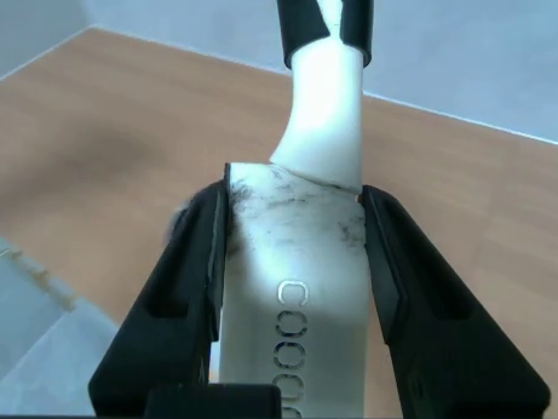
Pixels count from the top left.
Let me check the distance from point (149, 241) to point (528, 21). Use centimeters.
About 63.2 cm apart.
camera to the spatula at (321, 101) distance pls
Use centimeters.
The camera is 13.0 cm from the spatula at (321, 101).
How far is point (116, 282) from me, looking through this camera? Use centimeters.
About 55.6 cm from the camera.
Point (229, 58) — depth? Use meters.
It's about 0.913 m away.
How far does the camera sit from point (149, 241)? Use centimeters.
I'd estimate 60.2 cm.
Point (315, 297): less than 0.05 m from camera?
no
